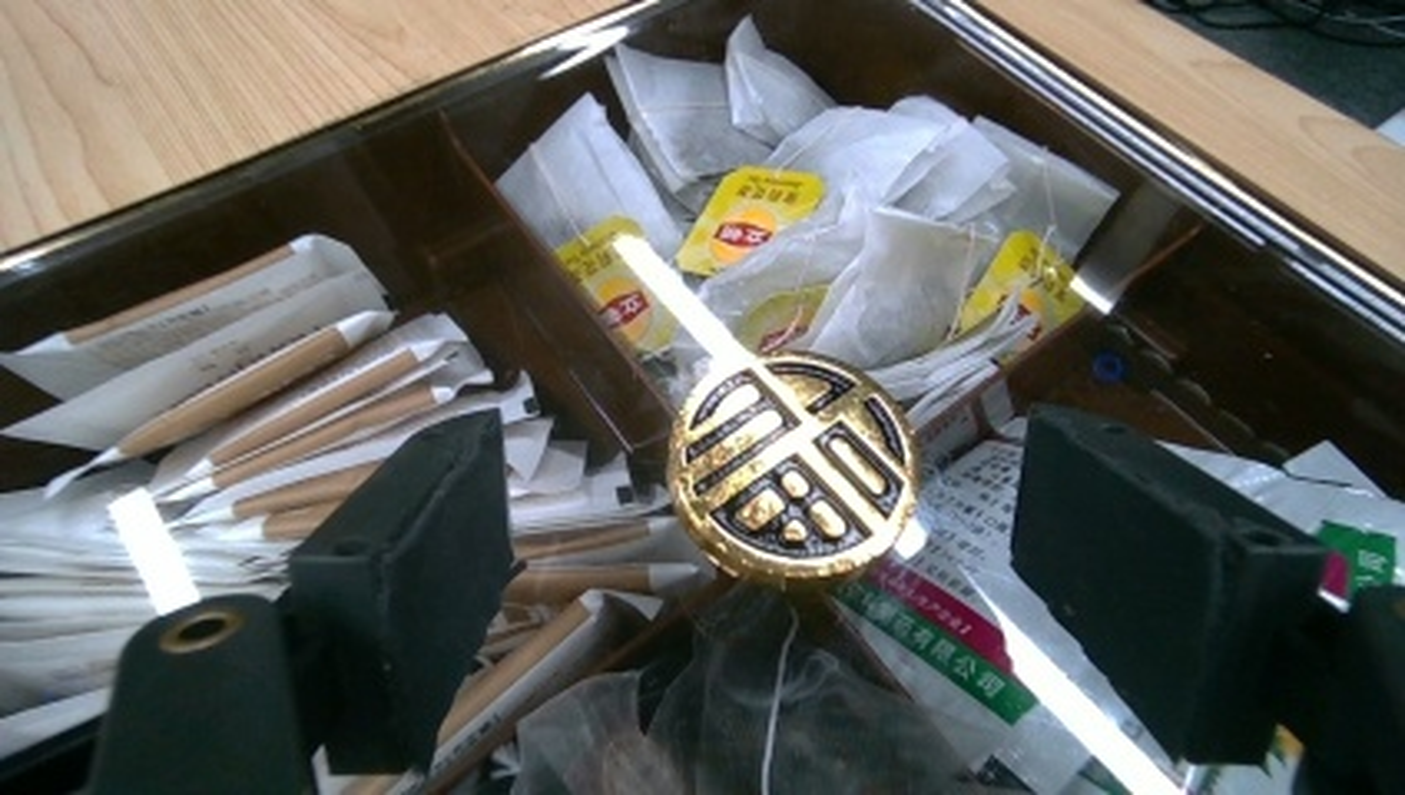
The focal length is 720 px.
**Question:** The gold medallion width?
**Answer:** About 31 mm

